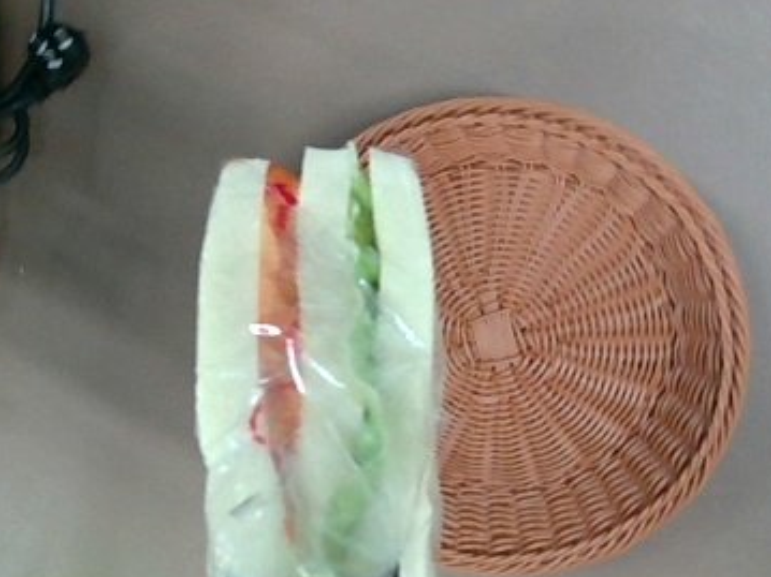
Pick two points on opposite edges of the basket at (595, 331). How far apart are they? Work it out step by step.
True size ≈ 27.4 cm
Edges: (528, 101), (616, 551)
Size in pixels = √((616 − 528)² + (551 − 101)²) = 459 px
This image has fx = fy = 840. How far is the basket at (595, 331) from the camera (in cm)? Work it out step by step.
Distance = focal length × true size / size in pixels = 840 × 27.4 / 459 = 50.1 cm
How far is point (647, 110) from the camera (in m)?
0.49
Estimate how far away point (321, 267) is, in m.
0.17
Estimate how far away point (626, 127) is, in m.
0.50
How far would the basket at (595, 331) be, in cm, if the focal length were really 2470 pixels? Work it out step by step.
Distance = focal length × true size / size in pixels = 2470 × 27.4 / 459 = 147.4 cm
